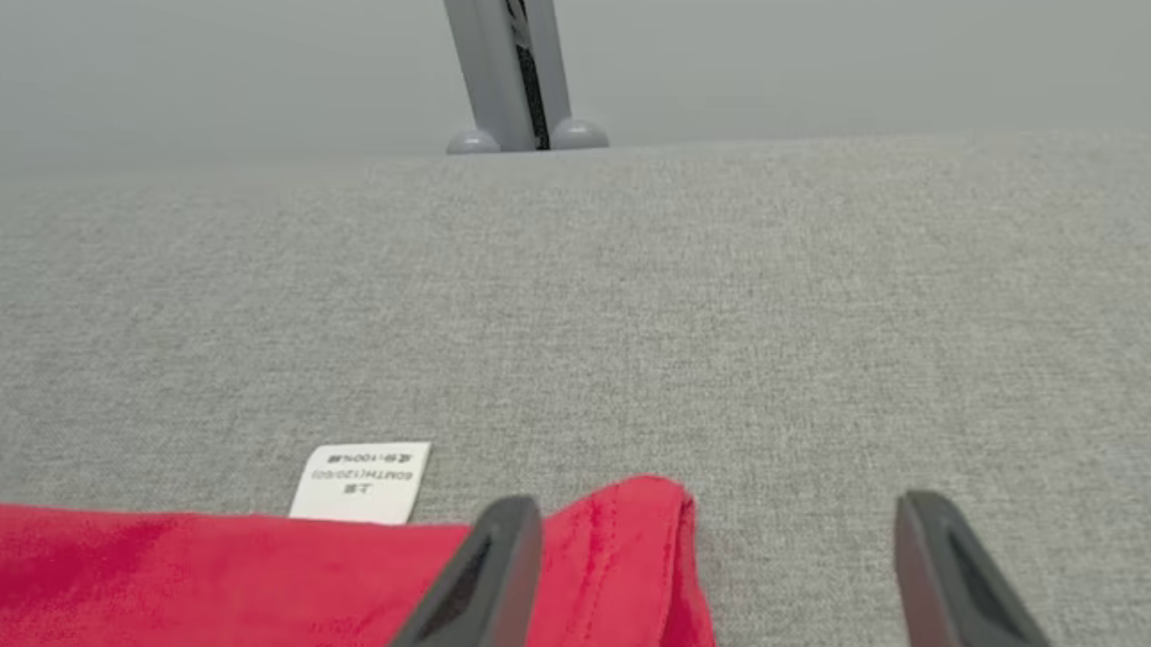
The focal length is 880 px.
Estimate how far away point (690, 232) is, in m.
0.270
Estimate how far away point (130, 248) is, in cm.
27.4
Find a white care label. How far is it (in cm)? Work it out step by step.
Pixel: (360, 476)
Edge pixels: (298, 483), (419, 483)
Size in pixels = 419 - 298 = 121 px
Real size ≈ 2.6 cm
Depth = focal length * real size / size in pixels = 880 * 2.6 / 121 = 18.9 cm
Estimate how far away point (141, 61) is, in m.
0.553
